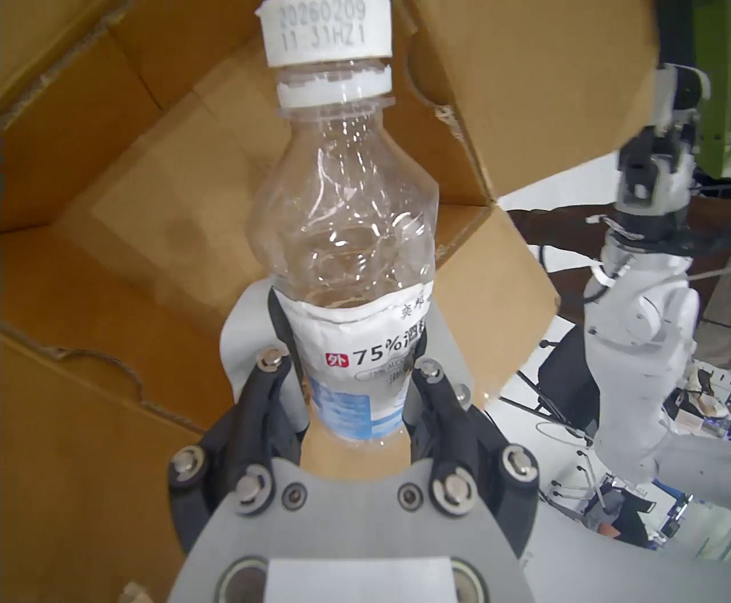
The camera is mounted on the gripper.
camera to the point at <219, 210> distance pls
approximately 0.281 metres
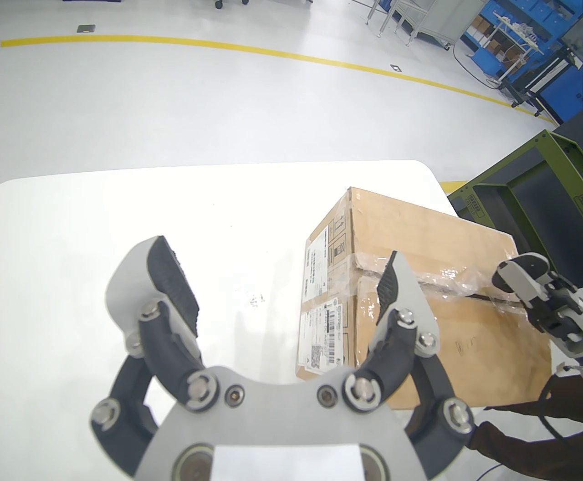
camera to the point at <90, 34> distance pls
approximately 1.339 metres
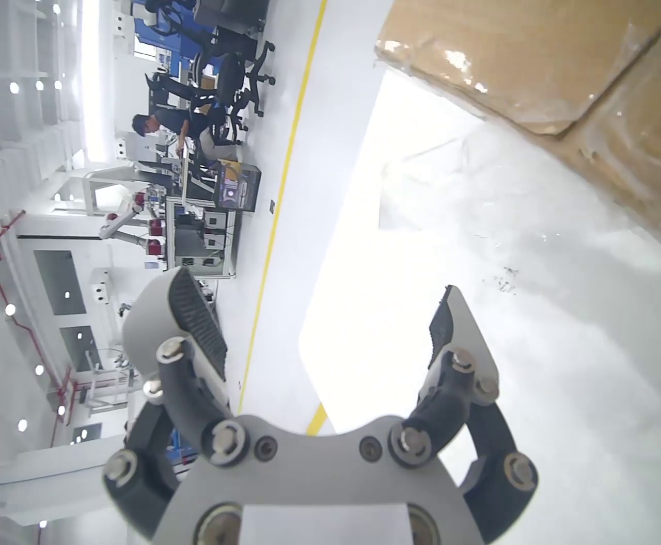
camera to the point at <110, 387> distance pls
approximately 4.893 metres
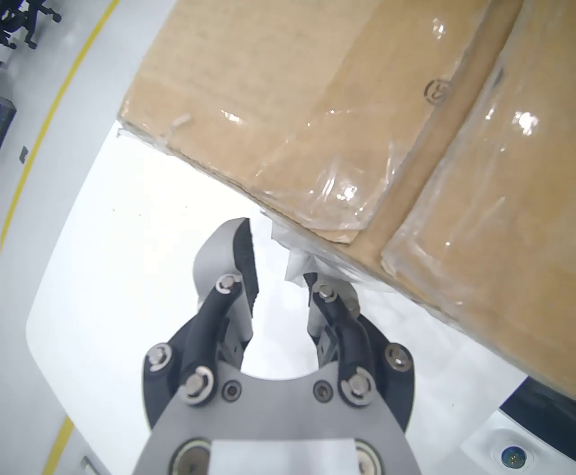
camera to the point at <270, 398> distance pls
approximately 0.058 metres
